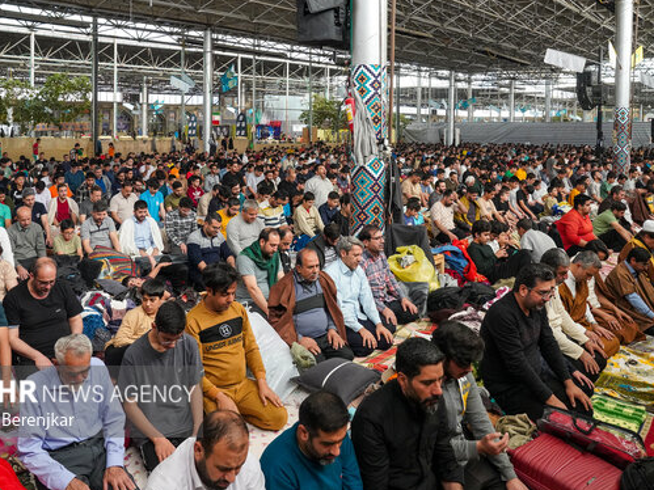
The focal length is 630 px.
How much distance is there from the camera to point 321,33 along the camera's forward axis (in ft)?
22.4

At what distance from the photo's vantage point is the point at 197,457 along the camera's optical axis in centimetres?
256

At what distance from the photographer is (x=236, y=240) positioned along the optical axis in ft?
23.8

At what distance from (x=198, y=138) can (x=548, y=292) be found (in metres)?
25.1

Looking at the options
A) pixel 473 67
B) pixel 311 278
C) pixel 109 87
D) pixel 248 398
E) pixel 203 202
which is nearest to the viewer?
pixel 248 398

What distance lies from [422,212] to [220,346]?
707 centimetres

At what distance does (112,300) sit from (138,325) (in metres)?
1.90

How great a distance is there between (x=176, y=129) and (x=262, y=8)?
101 feet

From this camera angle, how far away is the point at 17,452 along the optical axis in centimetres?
352

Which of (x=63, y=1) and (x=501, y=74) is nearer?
(x=63, y=1)

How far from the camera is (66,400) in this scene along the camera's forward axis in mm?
3415

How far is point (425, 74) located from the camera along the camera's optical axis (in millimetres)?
44311

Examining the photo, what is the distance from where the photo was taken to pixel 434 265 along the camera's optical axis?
25.0 ft

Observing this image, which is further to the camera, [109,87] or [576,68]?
[109,87]

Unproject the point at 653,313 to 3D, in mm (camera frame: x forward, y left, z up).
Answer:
(6545, -3380, -713)

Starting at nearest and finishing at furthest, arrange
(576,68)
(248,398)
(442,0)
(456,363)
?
(456,363) → (248,398) → (576,68) → (442,0)

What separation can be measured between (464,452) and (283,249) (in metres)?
3.89

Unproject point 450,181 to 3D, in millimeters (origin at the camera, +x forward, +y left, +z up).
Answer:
(11011, -2157, 1114)

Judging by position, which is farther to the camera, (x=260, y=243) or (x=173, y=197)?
(x=173, y=197)

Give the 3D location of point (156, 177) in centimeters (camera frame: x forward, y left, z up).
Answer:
(1047, 286, 113)

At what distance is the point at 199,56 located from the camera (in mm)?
38735

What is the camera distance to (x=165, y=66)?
40325 millimetres

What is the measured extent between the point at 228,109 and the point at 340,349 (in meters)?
35.9
